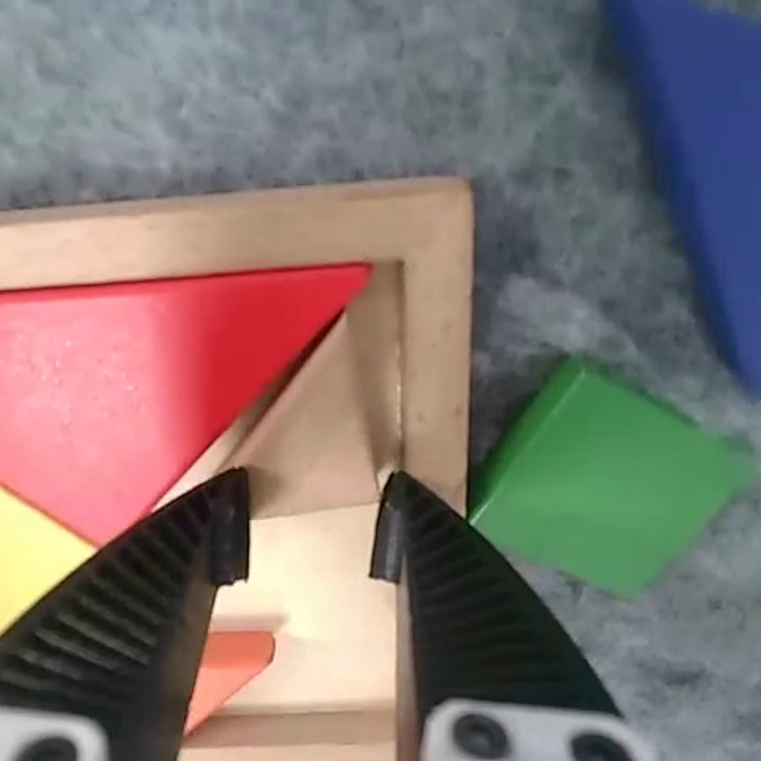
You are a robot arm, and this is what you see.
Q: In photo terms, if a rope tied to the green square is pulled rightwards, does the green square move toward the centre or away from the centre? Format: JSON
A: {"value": "away from the centre"}
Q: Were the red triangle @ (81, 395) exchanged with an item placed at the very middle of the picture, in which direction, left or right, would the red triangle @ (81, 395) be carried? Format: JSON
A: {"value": "right"}
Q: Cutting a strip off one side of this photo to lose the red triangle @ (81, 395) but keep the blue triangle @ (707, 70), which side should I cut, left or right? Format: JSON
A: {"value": "left"}
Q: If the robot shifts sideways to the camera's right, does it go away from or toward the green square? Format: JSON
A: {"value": "toward"}
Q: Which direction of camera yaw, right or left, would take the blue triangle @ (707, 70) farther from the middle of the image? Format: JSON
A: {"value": "left"}
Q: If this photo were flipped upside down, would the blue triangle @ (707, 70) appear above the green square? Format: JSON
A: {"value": "no"}
